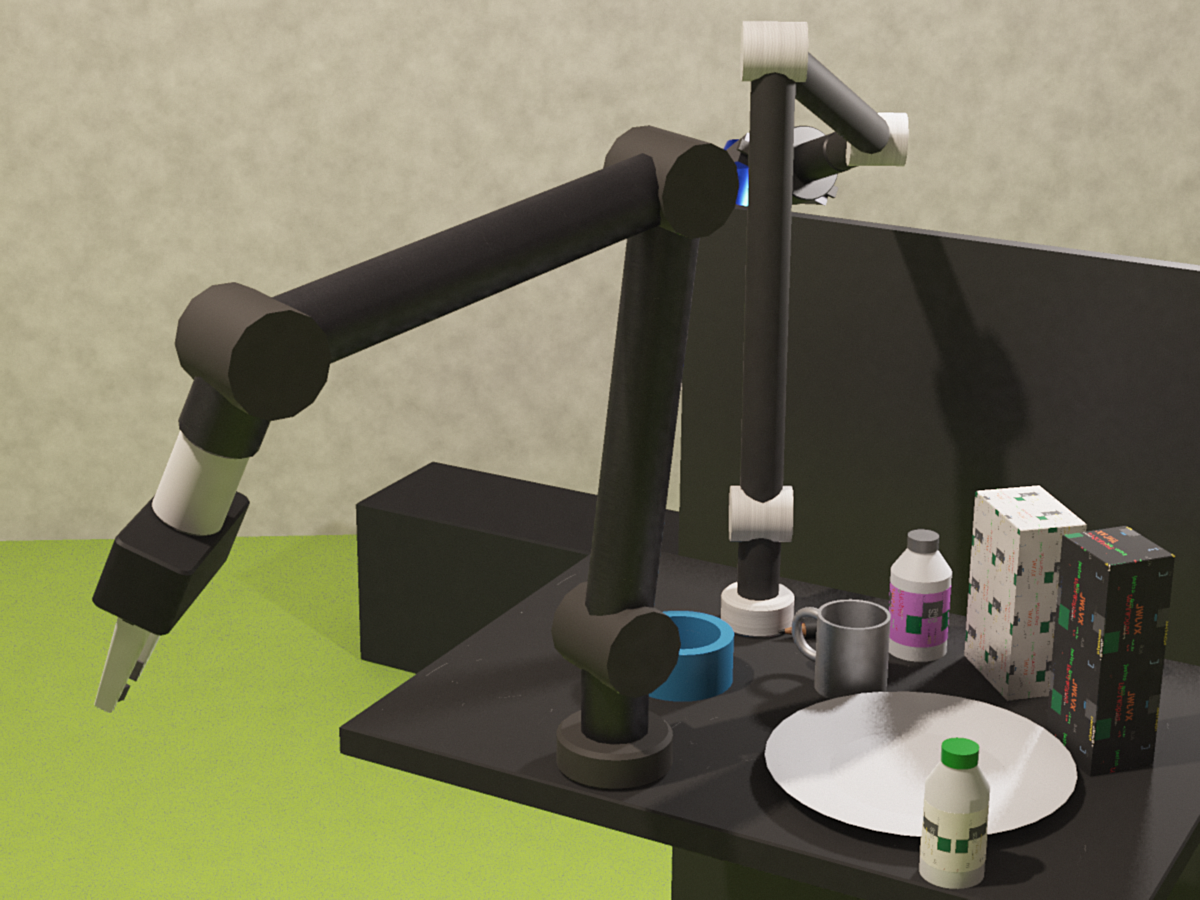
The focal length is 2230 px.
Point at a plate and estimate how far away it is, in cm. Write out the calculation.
Pixel: (899, 746)
Endpoints: (767, 764), (1074, 764)
Size in the image = 1074 - 767 = 307 px
Actual size: about 26.7 cm
Distance from the camera = focal length * actual size / size in the image = 2230 * 26.7 / 307 = 193.9 cm
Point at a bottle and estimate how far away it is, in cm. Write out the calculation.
Pixel: (955, 817)
Endpoints: (950, 887), (961, 737)
Size in the image = sqrt((961 - 950)^2 + (887 - 737)^2) = 150 px
Actual size: about 12.1 cm
Distance from the camera = focal length * actual size / size in the image = 2230 * 12.1 / 150 = 179.9 cm
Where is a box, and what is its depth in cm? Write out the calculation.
Pixel: (1109, 648)
Endpoints: (1099, 774), (1120, 527)
Size in the image = sqrt((1120 - 1099)^2 + (774 - 527)^2) = 248 px
Actual size: about 21.7 cm
Distance from the camera = focal length * actual size / size in the image = 2230 * 21.7 / 248 = 195.1 cm
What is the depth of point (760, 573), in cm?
220.0
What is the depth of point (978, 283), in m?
2.360
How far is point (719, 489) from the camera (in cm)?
259.2
